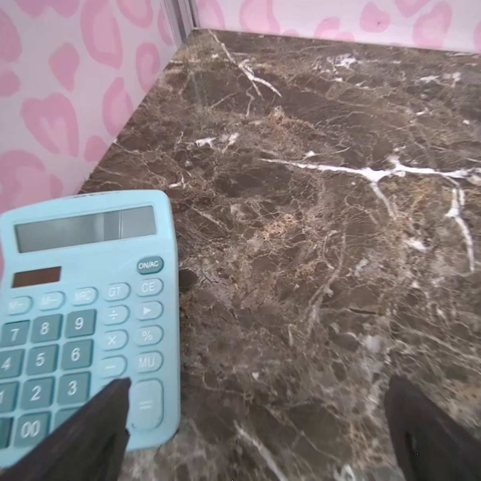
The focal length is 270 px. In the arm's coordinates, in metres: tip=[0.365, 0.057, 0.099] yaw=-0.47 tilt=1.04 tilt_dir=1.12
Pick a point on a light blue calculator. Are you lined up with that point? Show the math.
Light blue calculator: at (80, 325)
Spot straight below the gripper: (262, 405)
Gap right in the picture: about -0.108 m
Gap up in the picture: about 0.037 m
Picture right, in the arm's axes = (cos(yaw), sin(yaw)) = (cos(-0.47), sin(-0.47)) = (0.892, -0.453)
Picture up, in the arm's axes = (-sin(yaw), cos(yaw)) = (0.453, 0.892)
Move = gap right * picture right + gap up * picture up = -0.108 * (0.892, -0.453) + 0.037 * (0.453, 0.892) = (-0.080, 0.082) m
Goal = tip + move = (0.365, 0.057) + (-0.080, 0.082) = (0.285, 0.139) m
Length of the move = sqrt((-0.080)^2 + 0.082^2) = 0.115 m
Lined up (within 0.02 m)? 0.115 >= 0.02, so no
